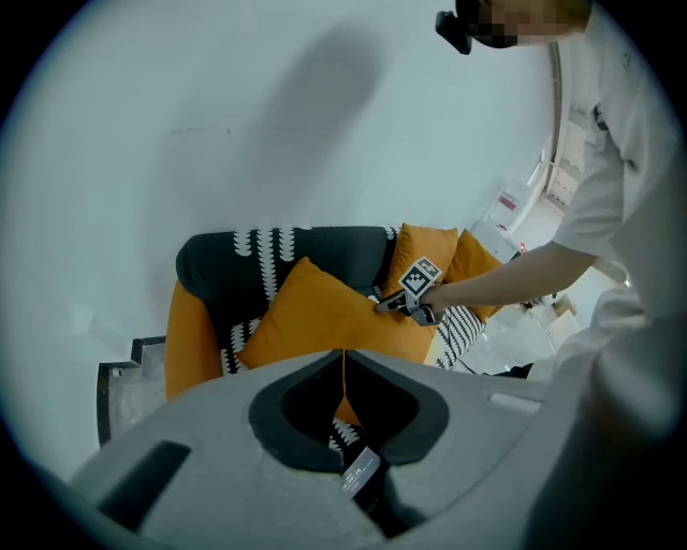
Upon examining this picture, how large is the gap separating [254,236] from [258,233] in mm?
15

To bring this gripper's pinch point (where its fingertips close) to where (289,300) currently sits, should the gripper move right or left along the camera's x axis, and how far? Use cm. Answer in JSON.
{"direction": "left", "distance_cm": 16.3}

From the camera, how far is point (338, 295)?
0.46 meters

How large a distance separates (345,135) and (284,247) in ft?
1.24

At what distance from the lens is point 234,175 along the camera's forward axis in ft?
1.07

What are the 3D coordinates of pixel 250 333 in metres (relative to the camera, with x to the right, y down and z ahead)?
(-0.329, 0.218, 0.506)

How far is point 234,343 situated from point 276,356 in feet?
0.70

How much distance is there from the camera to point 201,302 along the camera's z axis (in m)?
0.38

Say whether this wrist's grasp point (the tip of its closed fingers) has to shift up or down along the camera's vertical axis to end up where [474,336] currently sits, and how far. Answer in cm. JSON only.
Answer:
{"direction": "down", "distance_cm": 35.0}

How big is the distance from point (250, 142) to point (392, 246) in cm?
66.7

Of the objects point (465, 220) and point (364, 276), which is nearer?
point (364, 276)

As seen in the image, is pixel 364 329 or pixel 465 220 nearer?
pixel 364 329

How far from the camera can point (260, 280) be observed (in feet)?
1.59

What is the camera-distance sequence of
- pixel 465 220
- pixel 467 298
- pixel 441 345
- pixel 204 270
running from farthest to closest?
pixel 465 220
pixel 441 345
pixel 204 270
pixel 467 298

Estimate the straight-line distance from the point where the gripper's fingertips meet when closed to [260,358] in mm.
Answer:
409

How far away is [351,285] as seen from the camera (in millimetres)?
751

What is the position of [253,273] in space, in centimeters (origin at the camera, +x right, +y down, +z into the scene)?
(-27.8, 0.4, 46.4)

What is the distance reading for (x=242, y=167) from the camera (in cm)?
32.3

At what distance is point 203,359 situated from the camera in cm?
30.0

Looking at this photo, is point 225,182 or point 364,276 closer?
point 225,182

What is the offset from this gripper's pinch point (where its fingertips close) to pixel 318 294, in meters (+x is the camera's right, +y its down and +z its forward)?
(-0.080, 0.011, 0.342)

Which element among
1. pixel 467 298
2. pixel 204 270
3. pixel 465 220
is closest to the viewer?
pixel 467 298

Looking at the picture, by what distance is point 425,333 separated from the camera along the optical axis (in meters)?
0.48

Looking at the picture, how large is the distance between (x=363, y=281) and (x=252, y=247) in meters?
0.52

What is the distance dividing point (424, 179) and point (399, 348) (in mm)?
698

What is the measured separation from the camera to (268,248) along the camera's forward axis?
0.46m

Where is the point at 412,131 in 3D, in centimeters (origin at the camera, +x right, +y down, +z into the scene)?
(24.2, -49.4, 43.7)
